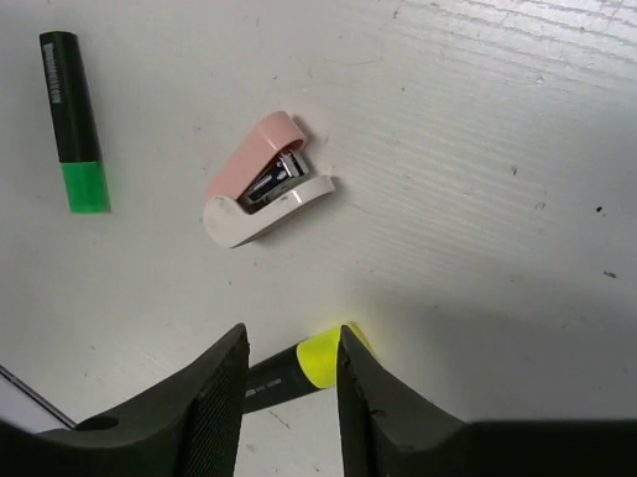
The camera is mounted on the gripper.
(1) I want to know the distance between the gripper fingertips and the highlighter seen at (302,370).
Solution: ~4.1 in
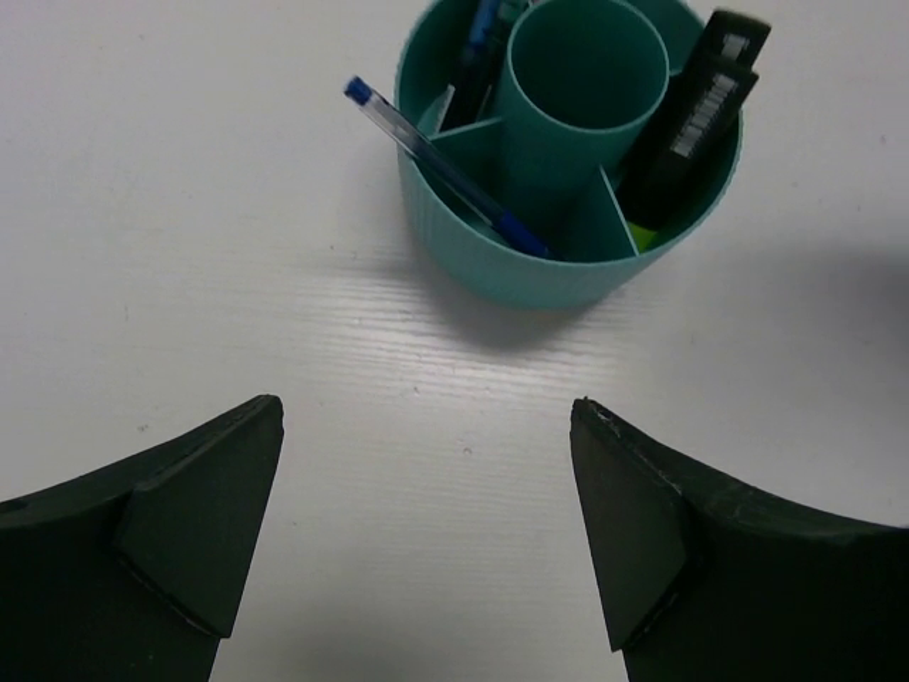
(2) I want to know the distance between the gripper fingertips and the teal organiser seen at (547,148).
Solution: ~4.9 in
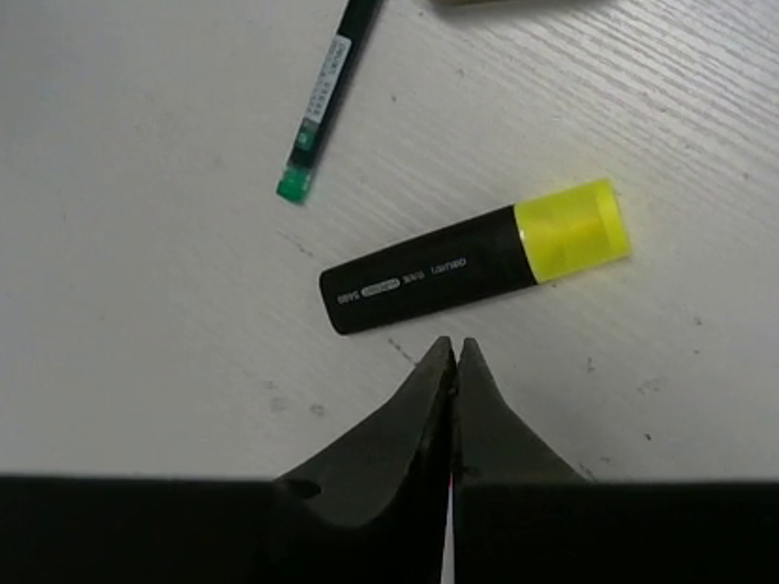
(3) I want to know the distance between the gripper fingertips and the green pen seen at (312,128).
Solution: ~5.3 in
